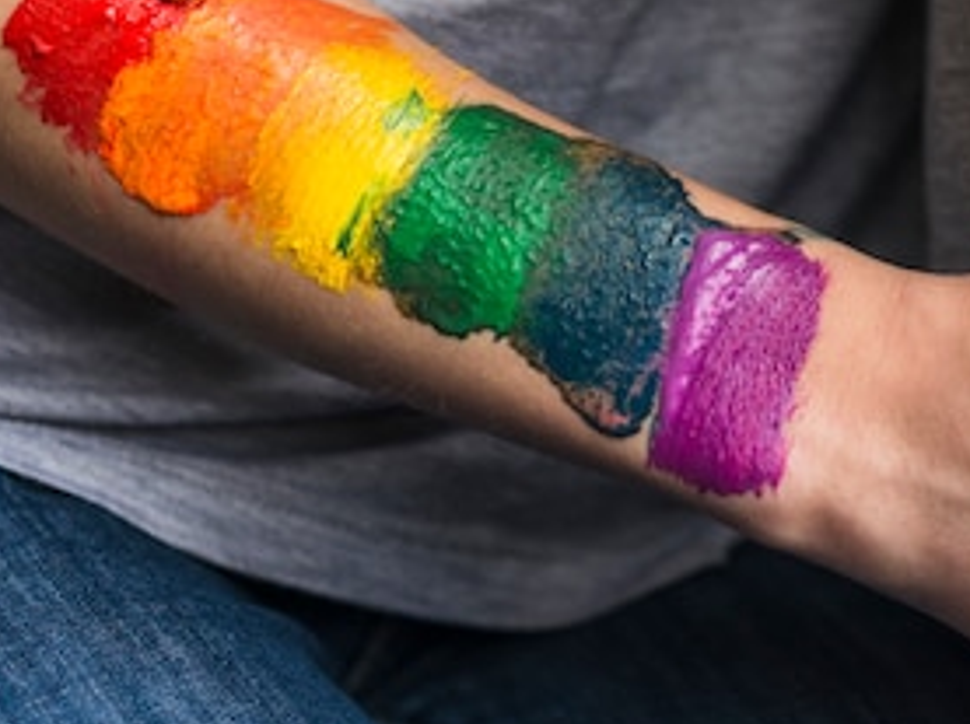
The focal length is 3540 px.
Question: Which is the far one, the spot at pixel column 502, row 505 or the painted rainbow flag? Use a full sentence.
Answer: Of the spot at pixel column 502, row 505 and the painted rainbow flag, the camera is farther from the spot at pixel column 502, row 505.

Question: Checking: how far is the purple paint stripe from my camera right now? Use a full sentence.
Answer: Measured from the camera, the purple paint stripe is 63.1 centimeters away.

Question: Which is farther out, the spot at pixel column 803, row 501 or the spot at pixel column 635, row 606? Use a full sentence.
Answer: Between the spot at pixel column 803, row 501 and the spot at pixel column 635, row 606, the more distant from the lens is the spot at pixel column 635, row 606.

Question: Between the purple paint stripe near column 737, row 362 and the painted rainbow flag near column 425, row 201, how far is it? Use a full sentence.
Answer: The painted rainbow flag near column 425, row 201 and the purple paint stripe near column 737, row 362 sit about 6.3 centimeters from each other.

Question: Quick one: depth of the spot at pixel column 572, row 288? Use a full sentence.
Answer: The spot at pixel column 572, row 288 has a depth from the camera of 63.1 centimeters.

